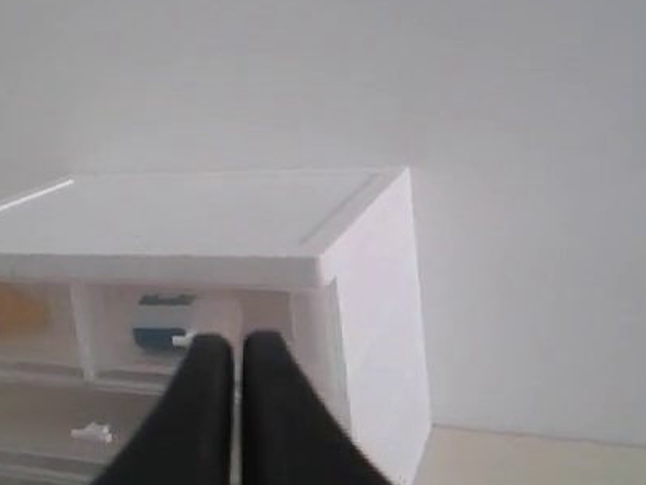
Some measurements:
Point 199,357 vs point 101,224: is the first one nearer the camera? -> yes
Q: distance between point 557,152 and the cabinet at 168,216? Answer "null" if you can't see it. -> 11.6 in
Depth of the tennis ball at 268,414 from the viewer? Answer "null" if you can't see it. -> null
